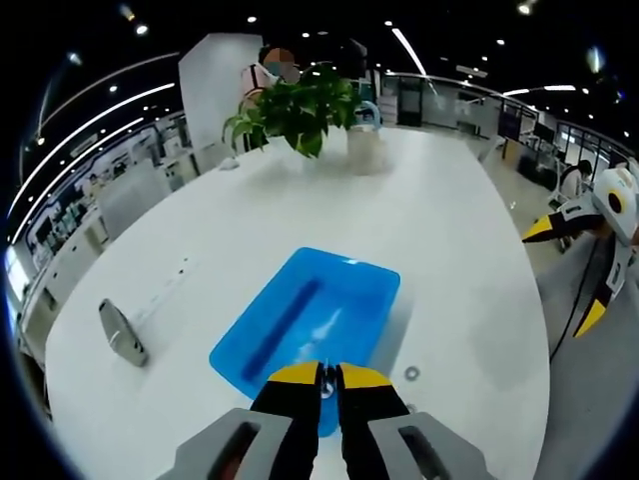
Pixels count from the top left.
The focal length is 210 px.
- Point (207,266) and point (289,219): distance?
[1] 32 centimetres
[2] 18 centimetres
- [2] 18 centimetres
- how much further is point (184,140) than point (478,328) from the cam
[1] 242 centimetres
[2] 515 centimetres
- [1] 242 centimetres
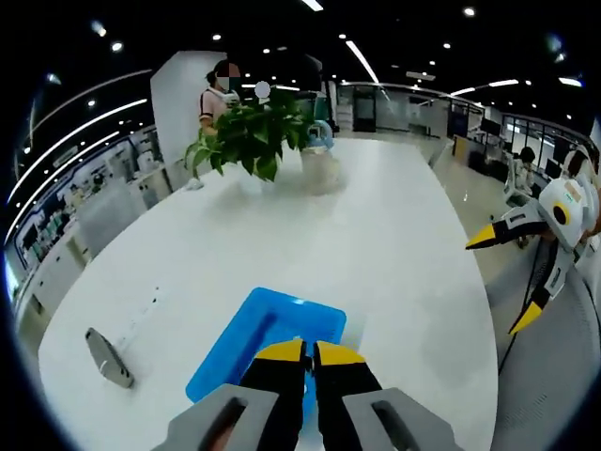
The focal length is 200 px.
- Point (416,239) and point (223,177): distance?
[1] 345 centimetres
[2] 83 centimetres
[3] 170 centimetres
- [2] 83 centimetres
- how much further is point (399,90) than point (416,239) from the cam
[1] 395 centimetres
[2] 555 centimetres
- [1] 395 centimetres
